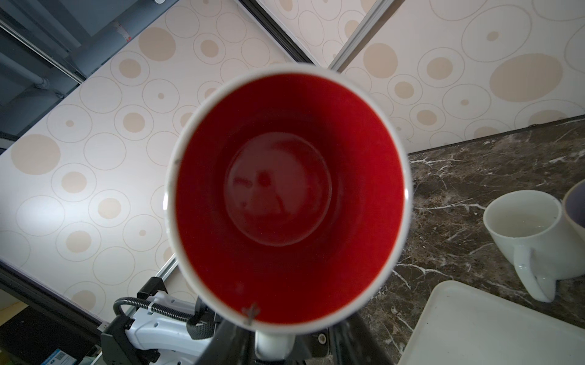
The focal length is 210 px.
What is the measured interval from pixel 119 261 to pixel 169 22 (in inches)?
28.49

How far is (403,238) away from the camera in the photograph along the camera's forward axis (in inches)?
2.74

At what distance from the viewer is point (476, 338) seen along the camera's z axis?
0.305 meters

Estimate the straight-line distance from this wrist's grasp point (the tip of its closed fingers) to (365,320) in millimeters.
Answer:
488

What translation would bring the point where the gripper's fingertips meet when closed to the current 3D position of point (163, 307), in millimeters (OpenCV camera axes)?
(-191, 127, 211)

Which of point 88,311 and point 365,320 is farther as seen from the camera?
point 88,311

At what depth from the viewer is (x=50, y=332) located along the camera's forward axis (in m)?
0.588

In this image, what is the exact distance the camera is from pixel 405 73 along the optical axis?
1.923 ft

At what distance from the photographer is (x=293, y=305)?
7.8cm

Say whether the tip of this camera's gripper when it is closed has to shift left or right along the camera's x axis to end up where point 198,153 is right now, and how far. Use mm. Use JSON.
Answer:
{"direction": "left", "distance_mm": 36}

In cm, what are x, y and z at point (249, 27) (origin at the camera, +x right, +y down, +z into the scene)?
(-15.7, -52.9, 75.2)

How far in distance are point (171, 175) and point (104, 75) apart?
808 mm

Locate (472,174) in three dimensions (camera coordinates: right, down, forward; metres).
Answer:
(0.438, -0.013, 0.496)

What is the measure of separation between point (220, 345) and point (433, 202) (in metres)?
0.615

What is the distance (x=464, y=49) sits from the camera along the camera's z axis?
45.9 centimetres

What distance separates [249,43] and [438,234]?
0.816 m

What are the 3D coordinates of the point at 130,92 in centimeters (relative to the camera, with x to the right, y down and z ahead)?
(-49.9, -25.4, 63.0)

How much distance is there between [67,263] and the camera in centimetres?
56.6

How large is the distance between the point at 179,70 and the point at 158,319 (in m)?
0.677

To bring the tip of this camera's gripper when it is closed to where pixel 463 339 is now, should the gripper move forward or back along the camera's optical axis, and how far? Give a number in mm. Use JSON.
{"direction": "forward", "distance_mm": 221}

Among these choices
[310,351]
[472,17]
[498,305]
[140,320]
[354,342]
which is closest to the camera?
[354,342]

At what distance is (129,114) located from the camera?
2.058ft

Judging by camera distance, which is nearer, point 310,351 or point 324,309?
point 324,309

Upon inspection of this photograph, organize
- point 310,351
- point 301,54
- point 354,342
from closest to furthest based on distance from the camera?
1. point 354,342
2. point 310,351
3. point 301,54

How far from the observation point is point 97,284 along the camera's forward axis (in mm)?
585

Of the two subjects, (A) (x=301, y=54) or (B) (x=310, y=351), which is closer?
(B) (x=310, y=351)

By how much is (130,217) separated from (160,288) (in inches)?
14.87
